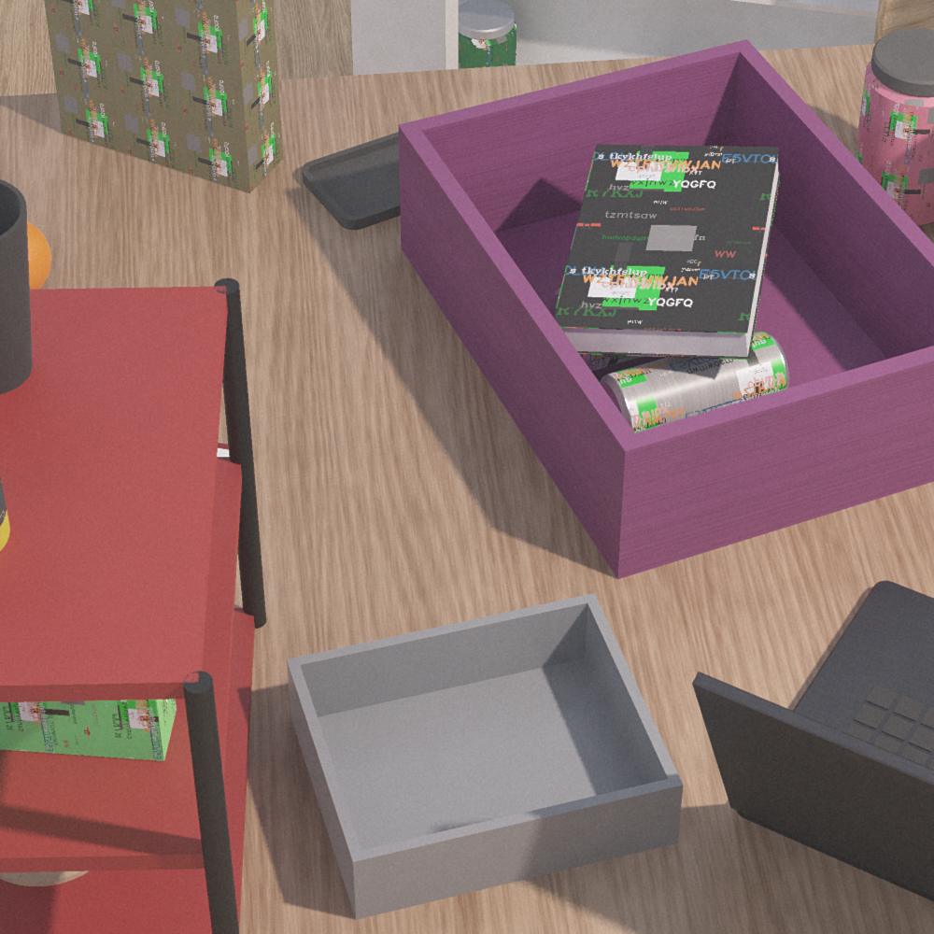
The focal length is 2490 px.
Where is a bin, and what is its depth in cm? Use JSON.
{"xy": [481, 755], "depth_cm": 159.2}
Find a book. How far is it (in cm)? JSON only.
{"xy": [670, 251], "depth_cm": 180.7}
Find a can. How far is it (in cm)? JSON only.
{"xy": [695, 384], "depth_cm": 178.4}
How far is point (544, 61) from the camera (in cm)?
327.4
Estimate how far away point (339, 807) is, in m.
1.493
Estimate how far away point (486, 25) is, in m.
3.154
